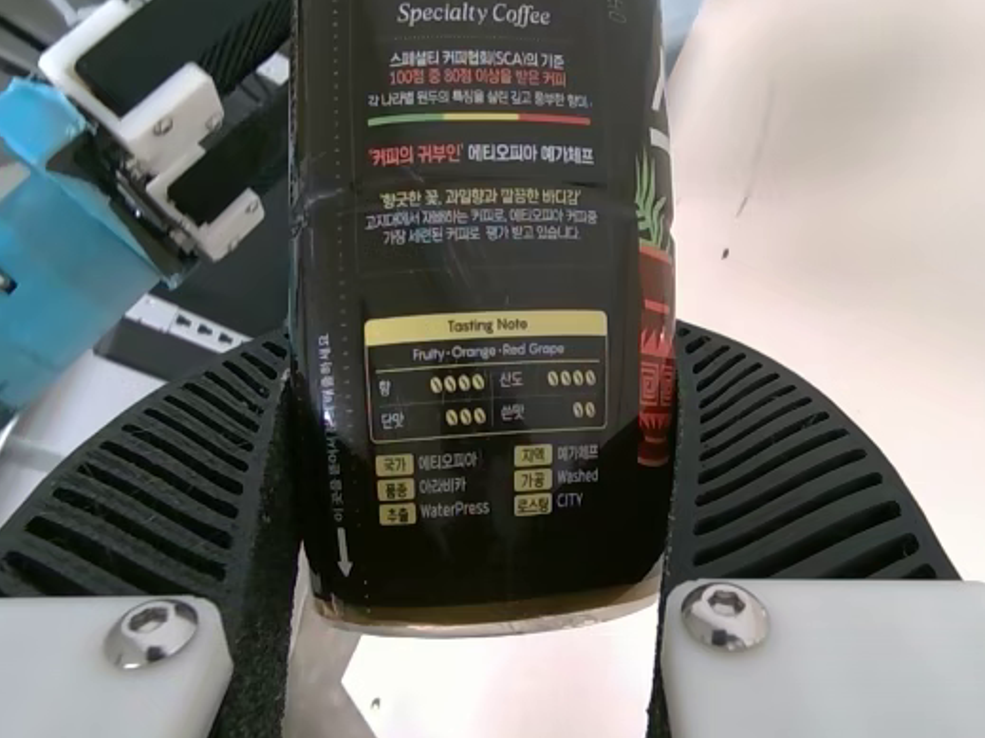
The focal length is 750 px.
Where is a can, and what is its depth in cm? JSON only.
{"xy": [481, 293], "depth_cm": 9.5}
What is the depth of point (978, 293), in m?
0.326
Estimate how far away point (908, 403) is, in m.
0.331
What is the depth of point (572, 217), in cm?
9.8
